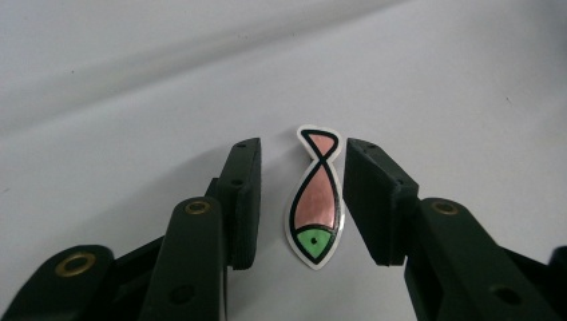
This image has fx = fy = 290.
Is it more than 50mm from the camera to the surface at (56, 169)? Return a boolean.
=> True
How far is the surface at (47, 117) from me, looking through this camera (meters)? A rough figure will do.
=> Roughly 0.10m
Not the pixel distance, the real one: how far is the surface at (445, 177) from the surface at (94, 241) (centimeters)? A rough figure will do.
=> Roughly 16cm
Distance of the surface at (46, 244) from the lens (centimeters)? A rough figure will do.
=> Roughly 9cm
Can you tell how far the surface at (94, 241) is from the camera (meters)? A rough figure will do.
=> Roughly 0.10m
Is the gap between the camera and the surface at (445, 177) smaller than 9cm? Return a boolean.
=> False
